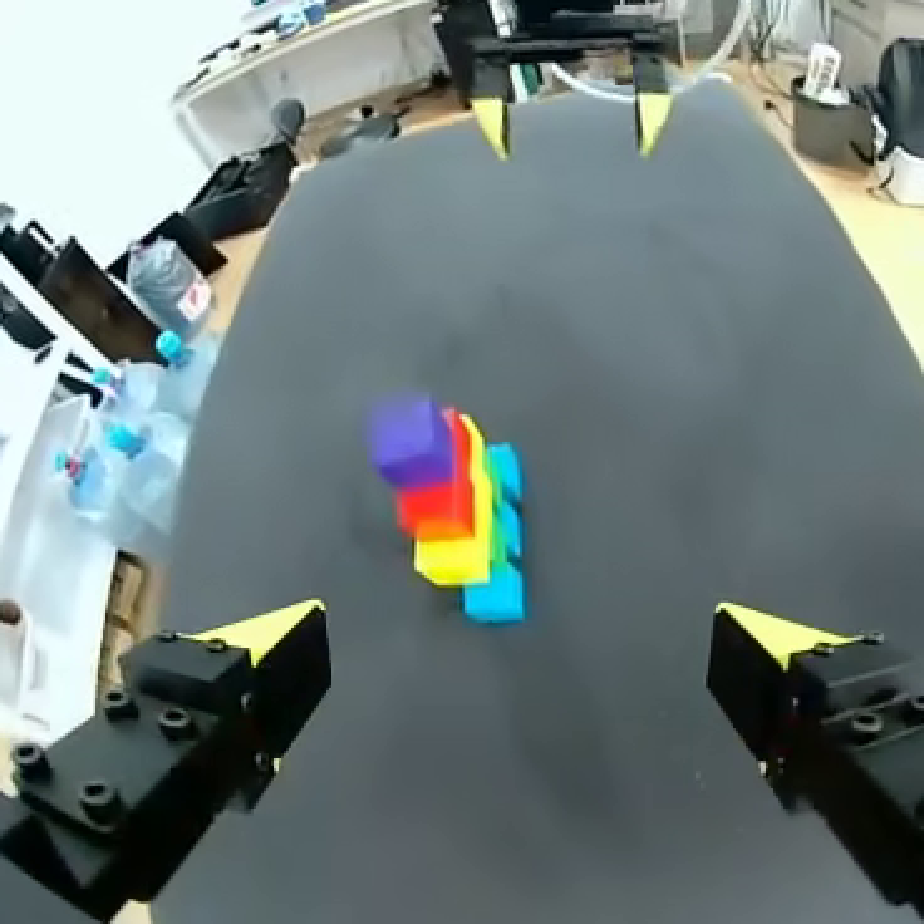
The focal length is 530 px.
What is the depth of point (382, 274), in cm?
53.5
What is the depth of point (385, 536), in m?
0.377
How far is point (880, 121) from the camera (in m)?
1.305
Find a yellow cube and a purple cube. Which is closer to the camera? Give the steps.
Yellow cube: at (455, 563), depth ≈ 25.9 cm
Purple cube: at (410, 438), depth ≈ 22.9 cm
Comparison: 22.9 < 25.9
Closer: purple cube
